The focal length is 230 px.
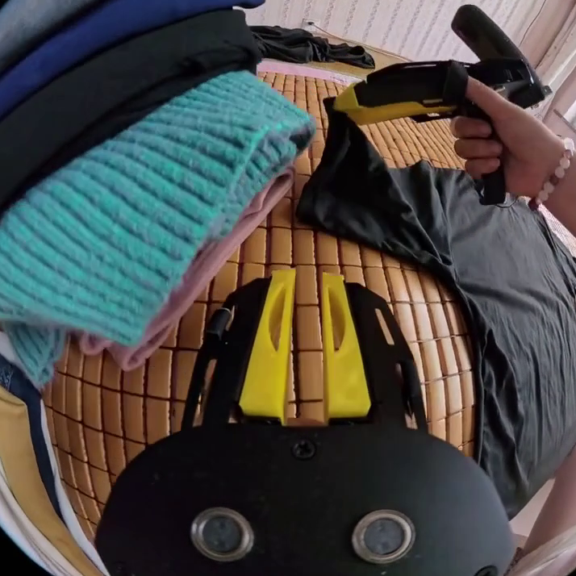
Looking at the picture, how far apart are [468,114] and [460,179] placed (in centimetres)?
24.7

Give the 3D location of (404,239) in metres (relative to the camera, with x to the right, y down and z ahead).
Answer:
(0.130, -0.054, 0.226)

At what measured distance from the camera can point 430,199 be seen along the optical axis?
9.83 inches

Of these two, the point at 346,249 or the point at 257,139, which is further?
the point at 346,249

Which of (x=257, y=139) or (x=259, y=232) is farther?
(x=259, y=232)

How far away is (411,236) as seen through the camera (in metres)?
0.225

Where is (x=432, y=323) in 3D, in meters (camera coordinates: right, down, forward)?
(0.154, 0.041, 0.210)

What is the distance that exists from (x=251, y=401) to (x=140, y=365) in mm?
157

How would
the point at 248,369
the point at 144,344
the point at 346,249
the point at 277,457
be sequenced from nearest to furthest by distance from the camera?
1. the point at 277,457
2. the point at 248,369
3. the point at 144,344
4. the point at 346,249

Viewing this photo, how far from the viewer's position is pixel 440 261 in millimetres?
216

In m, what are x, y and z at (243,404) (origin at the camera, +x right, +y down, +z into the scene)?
(-0.015, 0.036, 0.065)

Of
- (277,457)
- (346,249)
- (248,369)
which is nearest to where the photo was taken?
(277,457)

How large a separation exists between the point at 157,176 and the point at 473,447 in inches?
13.92

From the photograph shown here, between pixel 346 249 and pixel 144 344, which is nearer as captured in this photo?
pixel 144 344

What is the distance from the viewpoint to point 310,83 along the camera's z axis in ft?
1.228

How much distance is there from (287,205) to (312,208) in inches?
1.13

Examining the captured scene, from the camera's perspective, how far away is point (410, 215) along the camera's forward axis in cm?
21.9

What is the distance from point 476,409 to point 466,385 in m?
0.035

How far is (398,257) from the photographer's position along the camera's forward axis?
228 mm

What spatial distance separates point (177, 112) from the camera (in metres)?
0.086

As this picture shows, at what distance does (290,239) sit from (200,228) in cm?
14.1

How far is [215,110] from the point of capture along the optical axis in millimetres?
88

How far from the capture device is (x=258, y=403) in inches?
2.58
